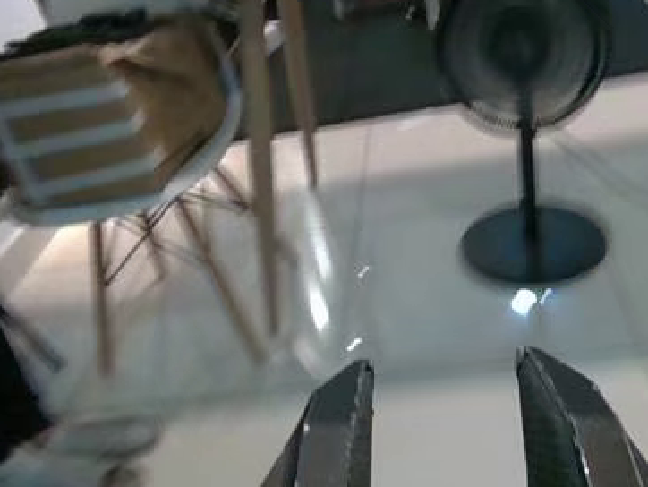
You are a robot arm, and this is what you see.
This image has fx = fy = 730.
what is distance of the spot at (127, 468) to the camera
1.3 m
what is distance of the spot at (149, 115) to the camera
1.2 m
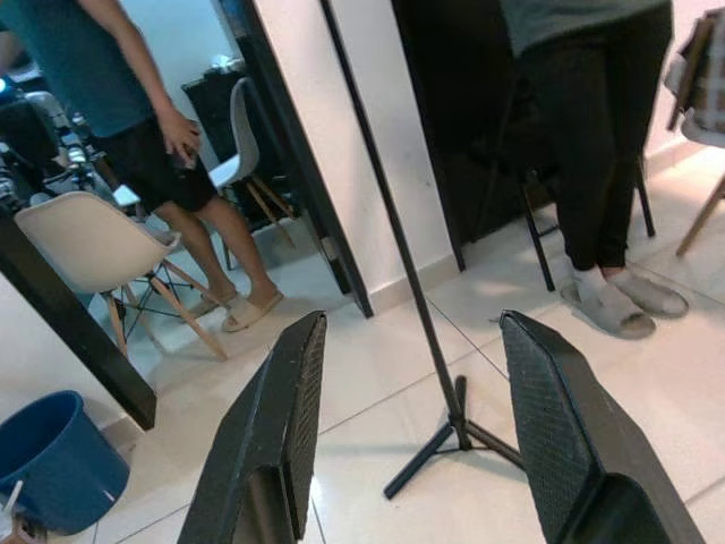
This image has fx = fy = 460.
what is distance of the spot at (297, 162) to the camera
1.3 m
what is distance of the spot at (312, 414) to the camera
0.1 m
